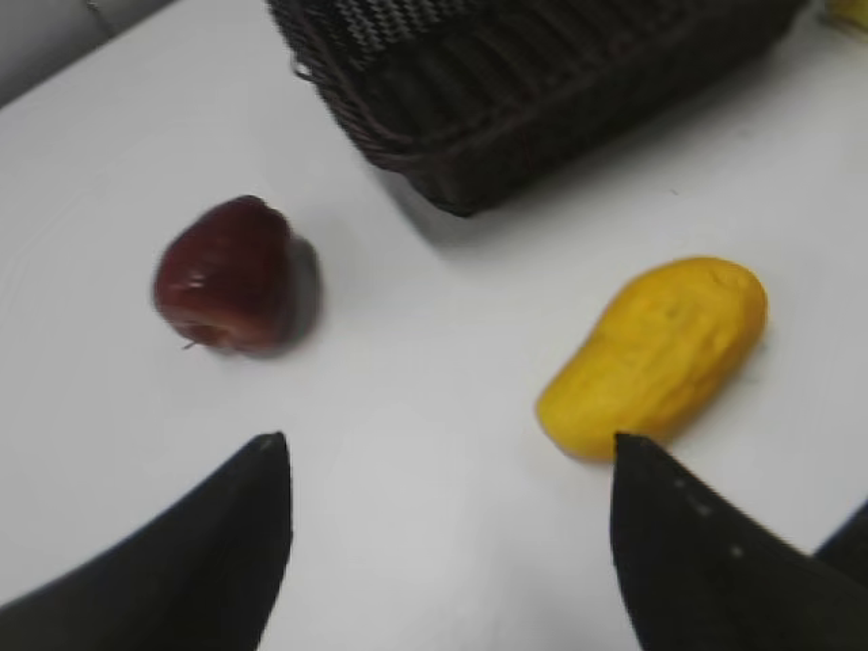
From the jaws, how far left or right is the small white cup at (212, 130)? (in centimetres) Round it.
not in the image
How far is the dark red apple from my fingertips? (in centimetres) Round it.
23 cm
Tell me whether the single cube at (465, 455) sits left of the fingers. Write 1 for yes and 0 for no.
single cube not visible
